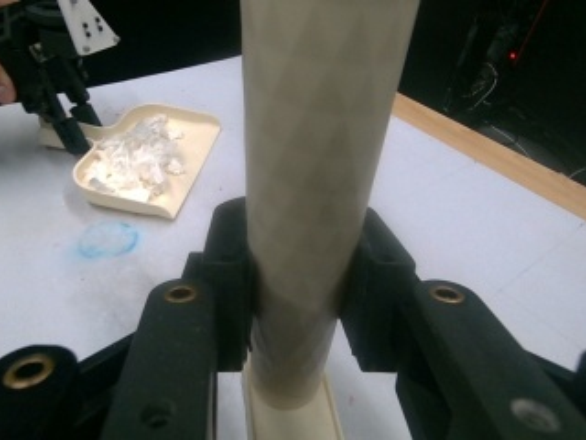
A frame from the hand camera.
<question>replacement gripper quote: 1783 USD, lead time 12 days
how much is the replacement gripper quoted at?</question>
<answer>It's quoted at 1783 USD.</answer>
<question>What's nearer the camera in this picture, the spot at <411, 378> or the spot at <290, 373>?</question>
<answer>spot at <411, 378></answer>
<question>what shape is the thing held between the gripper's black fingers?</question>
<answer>roughly cylindrical</answer>
<question>If you measured straight from the spot at <456, 140> to the spot at <411, 378> with a ruler, what would you get (centimetres)?</question>
<answer>52.2</answer>
<question>In this image, which is closer: the spot at <456, 140> or the spot located at <321, 173>?</question>
<answer>spot located at <321, 173></answer>
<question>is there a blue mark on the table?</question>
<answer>Yes, there's a blue smudge on the table.</answer>
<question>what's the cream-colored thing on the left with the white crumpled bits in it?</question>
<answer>a dustpan</answer>
<question>What's the length of the vector from the spot at <206, 158> to the spot located at <321, 173> (centimetres)?</question>
<answer>37.0</answer>
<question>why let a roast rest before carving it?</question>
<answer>Resting lets the juices settle back into the meat so fewer run out when you cut it.</answer>
